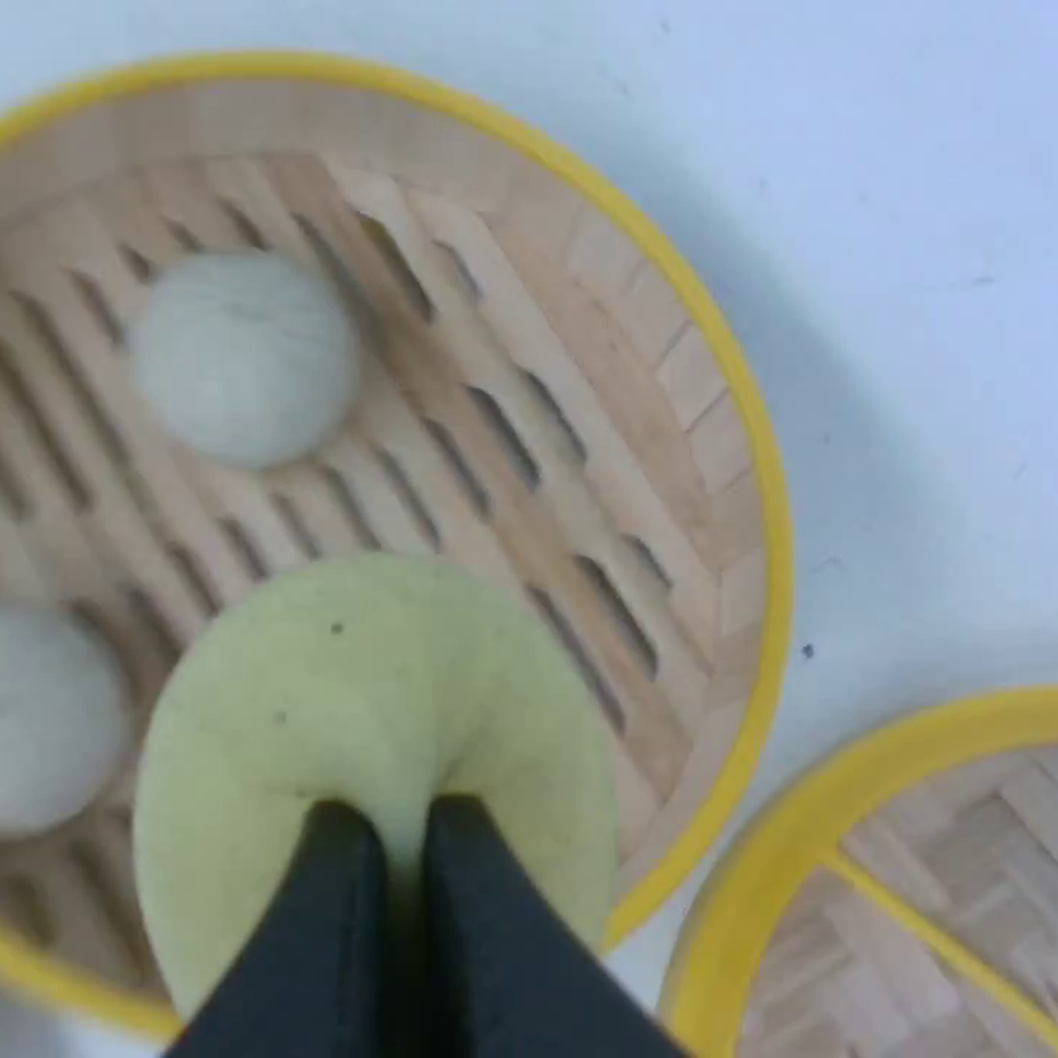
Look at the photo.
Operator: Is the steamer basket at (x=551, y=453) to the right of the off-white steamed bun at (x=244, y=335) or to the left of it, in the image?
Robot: Right
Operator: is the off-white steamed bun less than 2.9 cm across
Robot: Nope
